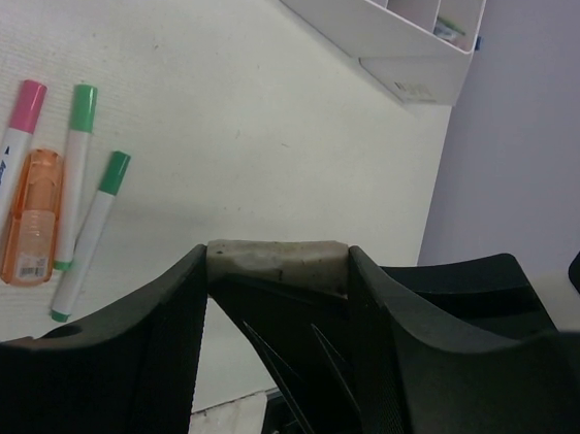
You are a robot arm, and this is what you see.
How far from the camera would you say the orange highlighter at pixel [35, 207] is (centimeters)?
Around 24.2 cm.
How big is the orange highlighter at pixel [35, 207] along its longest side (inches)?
Around 3.3 in.
